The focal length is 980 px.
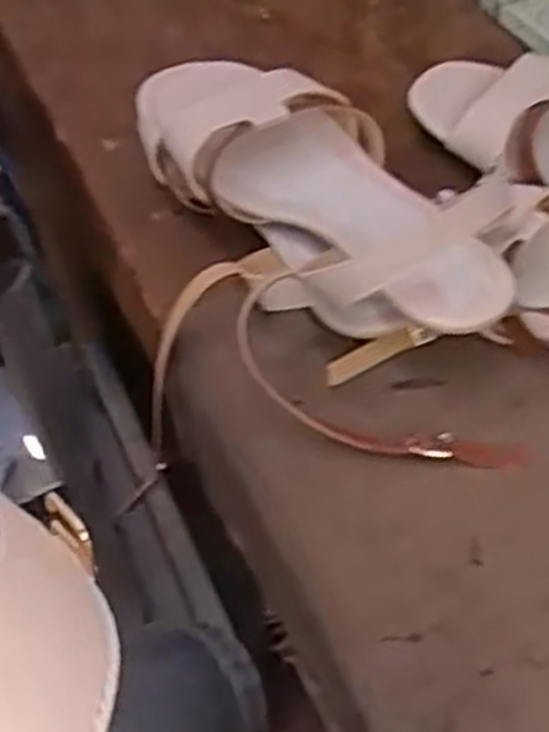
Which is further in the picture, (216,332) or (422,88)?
(422,88)

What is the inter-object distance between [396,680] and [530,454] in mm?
117

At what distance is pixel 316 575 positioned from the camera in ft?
1.274

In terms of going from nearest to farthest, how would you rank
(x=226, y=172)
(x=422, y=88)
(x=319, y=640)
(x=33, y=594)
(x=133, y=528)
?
1. (x=33, y=594)
2. (x=319, y=640)
3. (x=226, y=172)
4. (x=422, y=88)
5. (x=133, y=528)

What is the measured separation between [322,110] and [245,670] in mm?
285

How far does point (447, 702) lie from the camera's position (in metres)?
0.356

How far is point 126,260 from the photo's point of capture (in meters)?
0.514

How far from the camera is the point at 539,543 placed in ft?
1.284

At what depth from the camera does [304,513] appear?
0.407 metres

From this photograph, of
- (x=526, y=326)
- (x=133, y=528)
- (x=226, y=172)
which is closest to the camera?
(x=526, y=326)

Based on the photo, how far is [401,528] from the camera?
15.65 inches

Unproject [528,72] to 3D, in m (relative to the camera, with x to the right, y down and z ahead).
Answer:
(0.142, -0.164, 0.534)

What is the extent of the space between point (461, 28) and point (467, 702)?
1.462ft

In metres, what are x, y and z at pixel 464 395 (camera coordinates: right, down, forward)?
(0.087, 0.013, 0.443)

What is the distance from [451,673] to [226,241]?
25.1cm

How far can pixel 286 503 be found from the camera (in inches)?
16.31

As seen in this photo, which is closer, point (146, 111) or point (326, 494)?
point (326, 494)

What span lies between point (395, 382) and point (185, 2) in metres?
0.380

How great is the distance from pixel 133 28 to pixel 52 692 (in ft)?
1.873

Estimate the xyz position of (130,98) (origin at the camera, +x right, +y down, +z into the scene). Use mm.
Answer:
(-89, -165, 601)

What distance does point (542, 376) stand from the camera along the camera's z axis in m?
0.448

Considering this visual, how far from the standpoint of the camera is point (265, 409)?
17.44 inches
